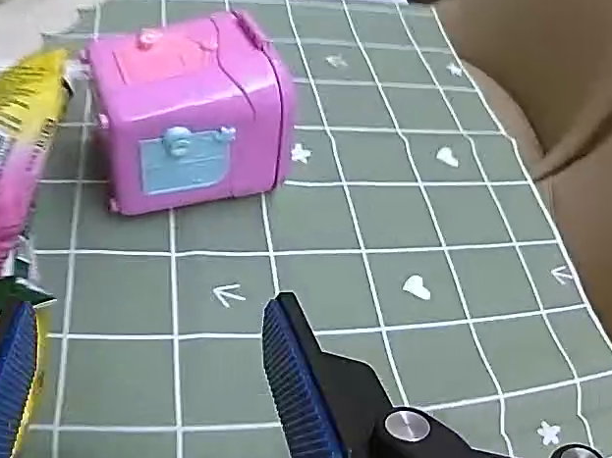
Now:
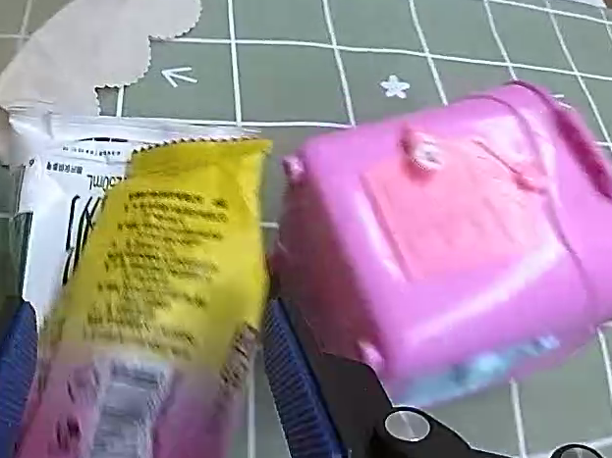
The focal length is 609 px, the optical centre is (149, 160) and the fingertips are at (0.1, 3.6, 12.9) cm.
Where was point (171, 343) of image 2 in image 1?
[9, 122]
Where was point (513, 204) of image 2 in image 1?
[197, 58]
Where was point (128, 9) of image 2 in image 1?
[29, 17]
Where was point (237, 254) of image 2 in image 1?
[48, 88]
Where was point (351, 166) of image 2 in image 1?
[108, 47]
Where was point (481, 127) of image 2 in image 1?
[187, 27]
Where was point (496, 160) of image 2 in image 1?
[190, 39]
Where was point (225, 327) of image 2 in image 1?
[38, 118]
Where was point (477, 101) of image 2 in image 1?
[195, 21]
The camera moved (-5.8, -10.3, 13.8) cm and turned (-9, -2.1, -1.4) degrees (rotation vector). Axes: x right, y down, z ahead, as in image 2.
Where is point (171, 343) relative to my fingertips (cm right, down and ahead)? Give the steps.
Same point in image 1: (9, 122)
Lens distortion: small
Without the rotation = (9, 122) rotated by (9, 2.1, 1.4) degrees = (32, 22)
Disparity in y = 22 − 343 = -321 px
Pixels from centre = 22 − 160 = -138 px
Depth = (focal length × move down − pixels from centre × move ahead) ÷ disparity = (609 × (-10.3) − (-138) × 13.8) ÷ (-321) = (-6272.7 − (-1904.4)) ÷ (-321) = -4368.3 ÷ (-321) = 13.6 cm
Right of the camera = (x − centre x) × depth ÷ focal length = (171 − 149) × 13.6 ÷ 609 = 0.5 cm
Down from the camera = (y − centre y) × depth ÷ focal length = (343 − 160) × 13.6 ÷ 609 = 4.1 cm
From the fingertips = (right, down, depth) − fingertips = (0.5, 4.1, 13.6) − (0.1, 3.6, 12.9) = (0.4, 0.5, 0.7) cm
Would the fingertips close on that exact spot? maybe
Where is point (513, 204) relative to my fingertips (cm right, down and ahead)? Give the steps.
Same point in image 1: (197, 58)
Lens distortion: too large to triangulate
Depth by eye ≈ 13.4 cm
Right of the camera ≈ 9.2 cm
Down from the camera ≈ 1.1 cm
From the fingertips = (right, down, depth) − fingertips = (9.2, 1.1, 13.4) − (0.1, 3.6, 12.9) = (9.1, -2.5, 0.5) cm
Would the fingertips close on that exact spot? no
